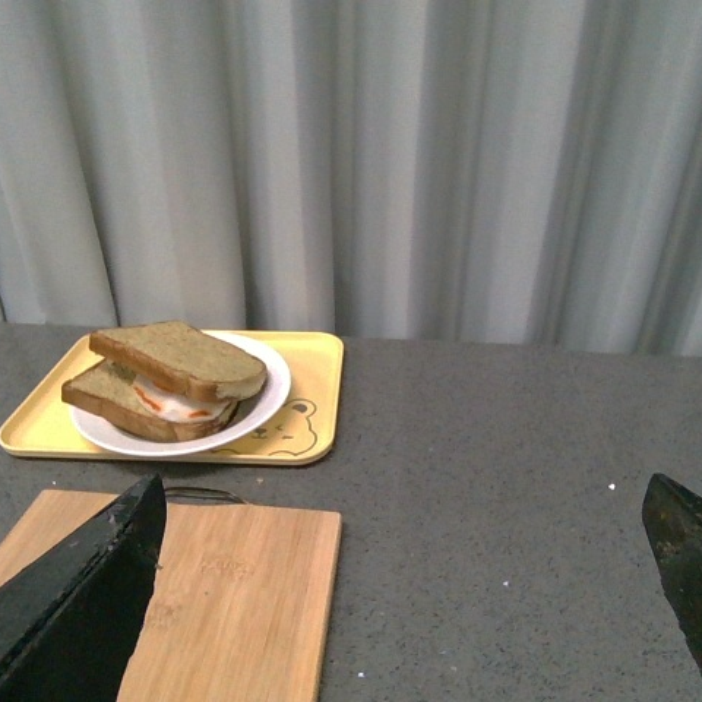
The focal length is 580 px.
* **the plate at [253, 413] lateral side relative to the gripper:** left
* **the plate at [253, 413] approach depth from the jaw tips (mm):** 356
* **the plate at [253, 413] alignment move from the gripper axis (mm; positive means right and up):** (-91, -237)
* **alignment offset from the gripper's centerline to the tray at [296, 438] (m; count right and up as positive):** (-0.05, -0.27)
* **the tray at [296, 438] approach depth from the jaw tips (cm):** 36
